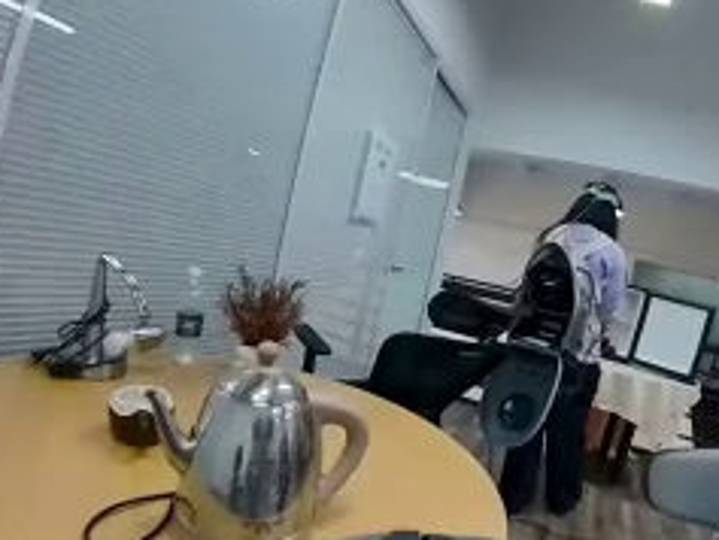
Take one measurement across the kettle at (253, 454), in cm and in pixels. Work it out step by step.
Real size ≈ 20.4 cm
Edges: (180, 484), (354, 413)
Size in pixels = √((354 - 180)² + (484 - 413)²) = 188 px
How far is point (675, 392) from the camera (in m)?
2.295
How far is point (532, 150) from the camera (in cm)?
345.9
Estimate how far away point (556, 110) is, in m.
3.366
